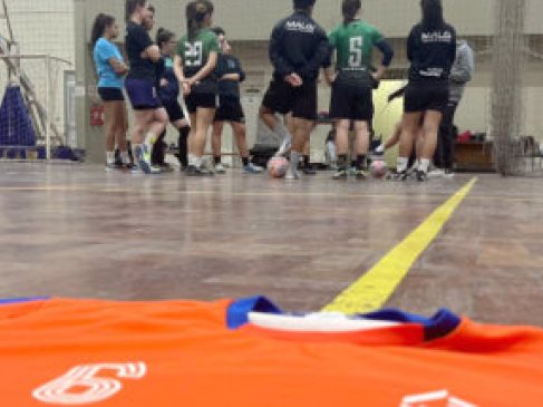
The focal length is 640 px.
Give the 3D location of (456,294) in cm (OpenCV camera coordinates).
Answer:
(45, 22, 155)

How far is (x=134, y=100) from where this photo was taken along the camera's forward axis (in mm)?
7896

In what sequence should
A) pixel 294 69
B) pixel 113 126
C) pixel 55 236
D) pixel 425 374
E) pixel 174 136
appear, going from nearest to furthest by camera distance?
pixel 425 374, pixel 55 236, pixel 294 69, pixel 113 126, pixel 174 136

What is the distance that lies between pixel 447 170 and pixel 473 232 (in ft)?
20.8

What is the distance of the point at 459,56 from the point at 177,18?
877 centimetres

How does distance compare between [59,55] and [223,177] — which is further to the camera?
[59,55]

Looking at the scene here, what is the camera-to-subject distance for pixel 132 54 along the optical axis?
799 cm

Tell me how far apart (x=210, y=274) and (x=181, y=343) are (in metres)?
0.75

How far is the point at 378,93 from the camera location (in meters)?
14.7

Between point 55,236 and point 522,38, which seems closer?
point 55,236

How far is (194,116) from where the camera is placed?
8.40 metres

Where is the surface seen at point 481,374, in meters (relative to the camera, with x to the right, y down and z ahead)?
(0.29, 0.24, 0.89)

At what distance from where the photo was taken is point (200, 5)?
7.45 meters

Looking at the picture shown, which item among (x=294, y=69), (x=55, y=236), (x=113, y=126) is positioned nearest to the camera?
(x=55, y=236)

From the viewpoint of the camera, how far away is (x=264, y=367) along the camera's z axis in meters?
0.89

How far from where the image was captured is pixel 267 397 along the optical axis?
79 centimetres

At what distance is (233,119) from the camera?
339 inches

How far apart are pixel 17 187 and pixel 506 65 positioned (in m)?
6.66

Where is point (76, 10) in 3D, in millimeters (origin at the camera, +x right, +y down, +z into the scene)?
(-4672, -4620, 15325)

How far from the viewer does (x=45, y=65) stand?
16333mm

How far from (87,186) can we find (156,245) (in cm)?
359

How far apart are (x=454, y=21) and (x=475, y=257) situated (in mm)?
13570

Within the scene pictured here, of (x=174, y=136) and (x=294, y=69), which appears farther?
(x=174, y=136)
